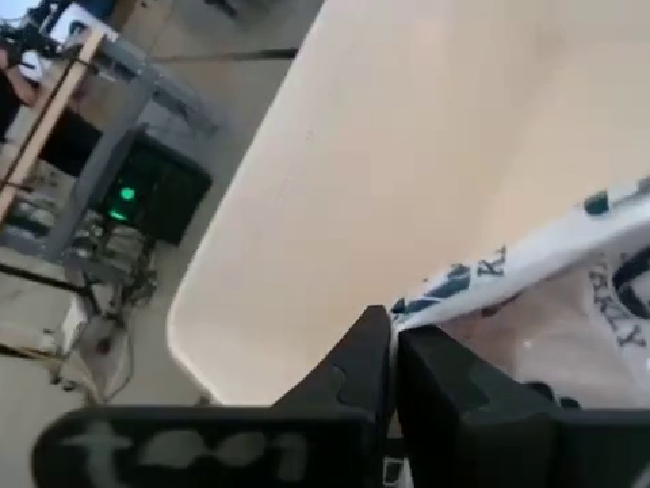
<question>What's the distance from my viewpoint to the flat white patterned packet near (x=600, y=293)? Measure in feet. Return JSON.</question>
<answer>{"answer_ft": 0.3}</answer>
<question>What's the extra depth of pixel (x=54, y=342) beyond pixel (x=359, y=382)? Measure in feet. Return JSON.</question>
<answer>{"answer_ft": 8.8}</answer>
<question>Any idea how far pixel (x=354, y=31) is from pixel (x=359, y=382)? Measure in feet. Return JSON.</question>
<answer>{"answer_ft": 0.7}</answer>
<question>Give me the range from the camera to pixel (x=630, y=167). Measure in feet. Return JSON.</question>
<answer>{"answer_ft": 1.0}</answer>
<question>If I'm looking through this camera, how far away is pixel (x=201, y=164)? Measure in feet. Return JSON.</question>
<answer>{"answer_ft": 9.0}</answer>
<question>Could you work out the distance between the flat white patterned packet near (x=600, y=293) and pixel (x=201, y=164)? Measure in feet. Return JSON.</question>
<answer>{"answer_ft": 9.2}</answer>
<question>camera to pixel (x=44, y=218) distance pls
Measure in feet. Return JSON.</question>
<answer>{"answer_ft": 8.1}</answer>
